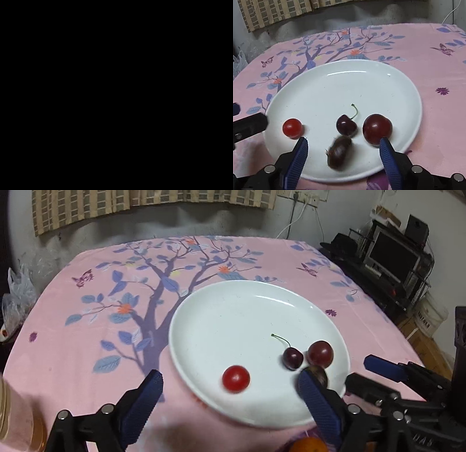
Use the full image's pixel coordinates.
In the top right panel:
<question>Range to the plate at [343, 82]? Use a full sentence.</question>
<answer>Relative to the camera, the plate at [343, 82] sits at a depth of 30.9 centimeters.</answer>
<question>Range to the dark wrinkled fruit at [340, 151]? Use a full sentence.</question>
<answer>Relative to the camera, the dark wrinkled fruit at [340, 151] sits at a depth of 16.2 centimeters.</answer>
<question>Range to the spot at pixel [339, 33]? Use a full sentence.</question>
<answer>Relative to the camera, the spot at pixel [339, 33] sits at a depth of 55.3 centimeters.</answer>
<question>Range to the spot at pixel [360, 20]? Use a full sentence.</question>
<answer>Relative to the camera, the spot at pixel [360, 20] sits at a depth of 97.0 centimeters.</answer>
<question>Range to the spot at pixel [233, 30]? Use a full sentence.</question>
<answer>Relative to the camera, the spot at pixel [233, 30] sits at a depth of 110.9 centimeters.</answer>
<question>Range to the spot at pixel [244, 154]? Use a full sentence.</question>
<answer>Relative to the camera, the spot at pixel [244, 154] sits at a depth of 21.5 centimeters.</answer>
